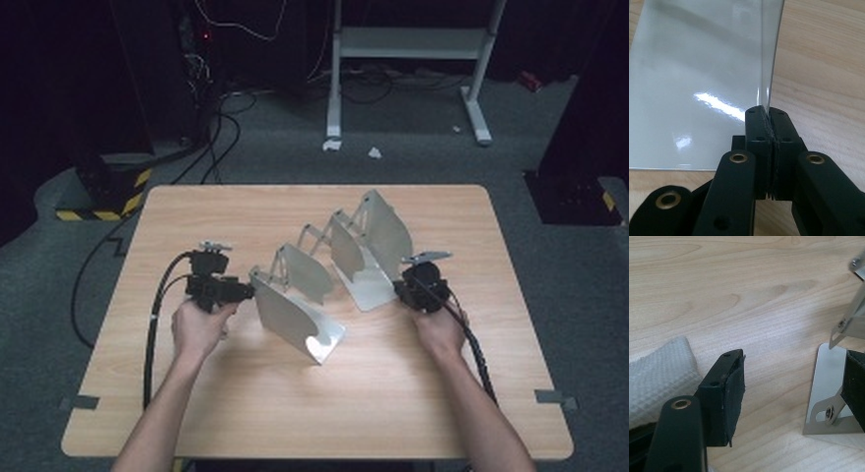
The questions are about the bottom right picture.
Q: How far apart are the point at [636, 319] and the point at [656, 260] in real space, point to point (centimeters)?
A: 6.0 cm
Q: From the camera, how far is the point at [789, 430] (centimeters)?
A: 16.2 cm
Q: For this image, determine the depth of the point at [761, 256]. Use centimeters.
A: 22.0 cm
Q: what depth is the point at [801, 383] at
Use centimeters.
A: 17.7 cm
Q: Need the closer of the point at [737, 258] and the point at [636, 319] to the camera.
A: the point at [636, 319]
Q: Q: distance between the point at [811, 293] and the point at [737, 258] (centimeters)?
A: 8.2 cm
Q: How far away does the point at [811, 293] sit from the point where this was shot (centimeters)?
A: 21.2 cm
Q: Give me the depth of the point at [656, 260]. Use centimeters.
A: 20.0 cm
